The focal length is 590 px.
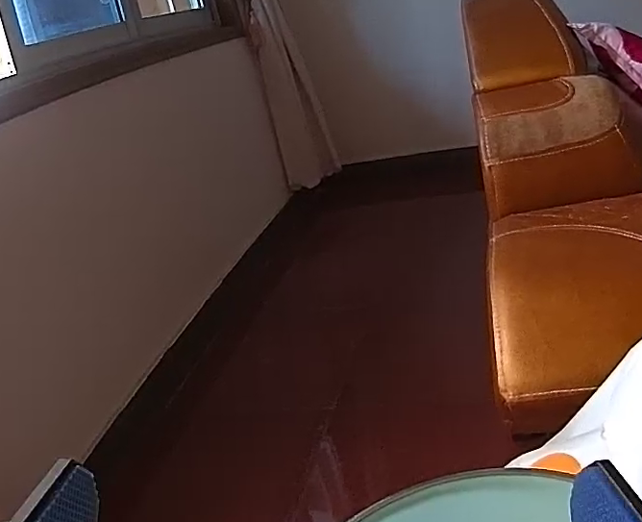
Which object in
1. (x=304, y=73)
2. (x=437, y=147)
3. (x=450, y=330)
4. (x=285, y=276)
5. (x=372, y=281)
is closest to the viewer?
(x=450, y=330)

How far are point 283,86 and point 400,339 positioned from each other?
1342 mm

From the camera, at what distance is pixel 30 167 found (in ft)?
4.011

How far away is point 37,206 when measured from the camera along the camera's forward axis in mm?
1235

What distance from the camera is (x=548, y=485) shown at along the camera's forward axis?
0.313 metres

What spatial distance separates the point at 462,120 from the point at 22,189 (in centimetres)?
207.4

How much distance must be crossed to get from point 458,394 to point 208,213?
104.7 cm

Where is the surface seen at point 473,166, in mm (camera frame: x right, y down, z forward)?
(728, -458, 2770)

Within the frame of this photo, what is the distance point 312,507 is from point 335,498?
0.052 metres

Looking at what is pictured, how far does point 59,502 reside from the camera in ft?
0.300

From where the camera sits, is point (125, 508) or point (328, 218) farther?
point (328, 218)

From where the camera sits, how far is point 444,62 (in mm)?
2604

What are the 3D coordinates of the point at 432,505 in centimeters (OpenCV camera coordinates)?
(6.8, 14.8, 33.6)

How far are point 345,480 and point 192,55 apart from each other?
59.44 inches

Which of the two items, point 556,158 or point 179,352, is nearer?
point 556,158

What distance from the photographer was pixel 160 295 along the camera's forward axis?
166.5cm

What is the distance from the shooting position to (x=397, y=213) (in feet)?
8.407

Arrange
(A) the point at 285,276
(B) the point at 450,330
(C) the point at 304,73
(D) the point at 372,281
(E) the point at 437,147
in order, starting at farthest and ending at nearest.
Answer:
(E) the point at 437,147 > (C) the point at 304,73 > (A) the point at 285,276 > (D) the point at 372,281 > (B) the point at 450,330

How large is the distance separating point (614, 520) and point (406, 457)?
1.229 metres

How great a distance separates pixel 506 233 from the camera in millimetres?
1120

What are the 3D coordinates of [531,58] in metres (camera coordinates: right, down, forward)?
(0.525, -0.517, 1.370)

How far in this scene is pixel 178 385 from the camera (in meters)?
1.648

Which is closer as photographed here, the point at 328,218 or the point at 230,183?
the point at 230,183
